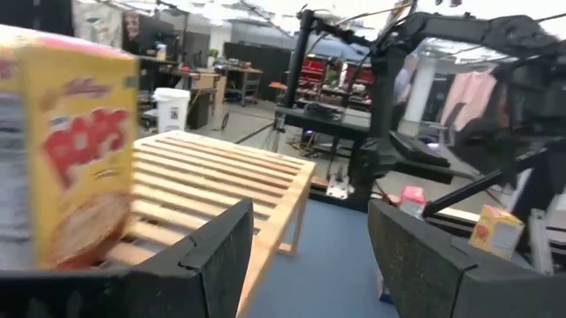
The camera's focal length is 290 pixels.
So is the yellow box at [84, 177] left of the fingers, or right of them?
left
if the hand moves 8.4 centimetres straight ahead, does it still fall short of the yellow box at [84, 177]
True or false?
false
